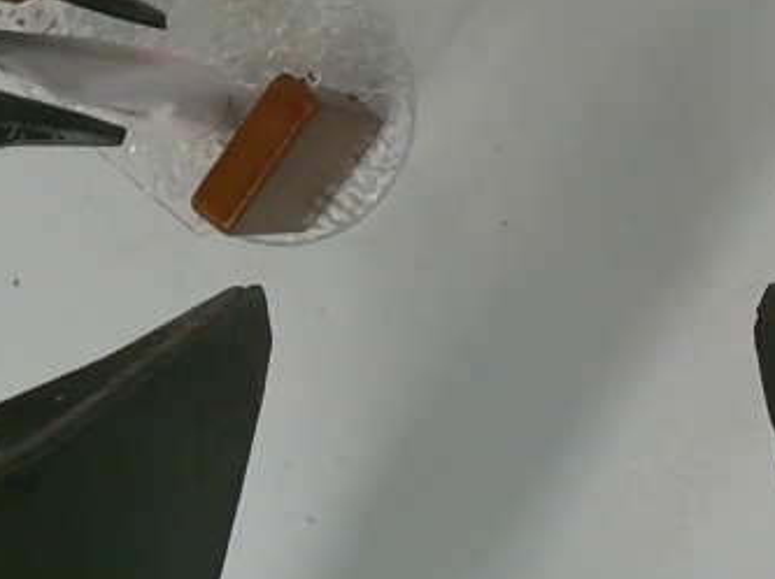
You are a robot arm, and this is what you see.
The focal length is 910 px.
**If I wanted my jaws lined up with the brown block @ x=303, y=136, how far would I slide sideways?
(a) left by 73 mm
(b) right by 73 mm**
(a)

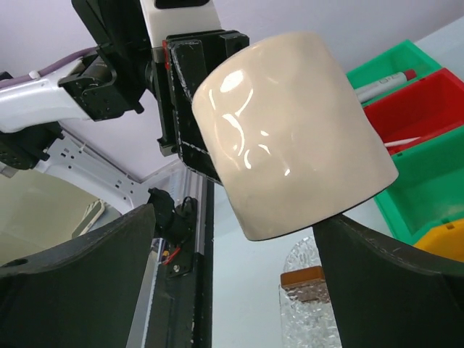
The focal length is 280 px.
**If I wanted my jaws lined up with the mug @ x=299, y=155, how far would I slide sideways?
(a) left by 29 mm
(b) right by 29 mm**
(b)

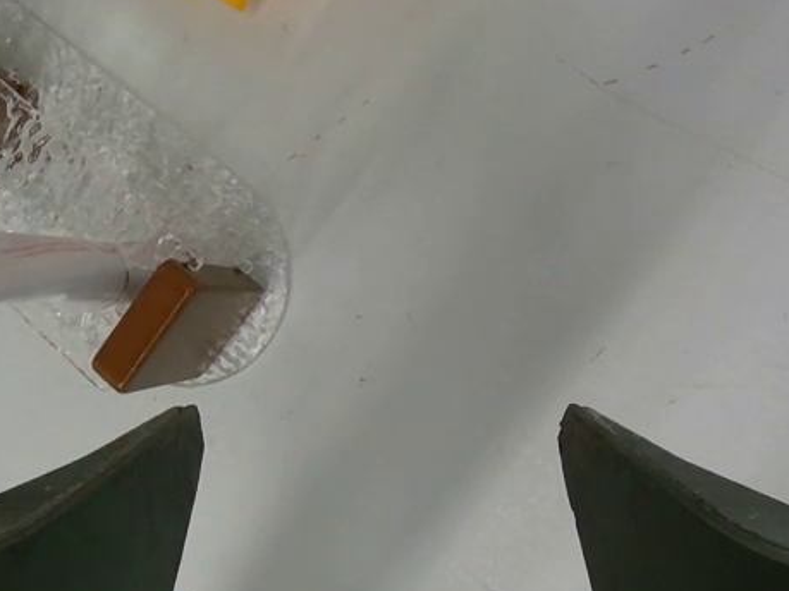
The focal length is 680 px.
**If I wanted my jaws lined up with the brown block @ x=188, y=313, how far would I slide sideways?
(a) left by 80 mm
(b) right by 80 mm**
(a)

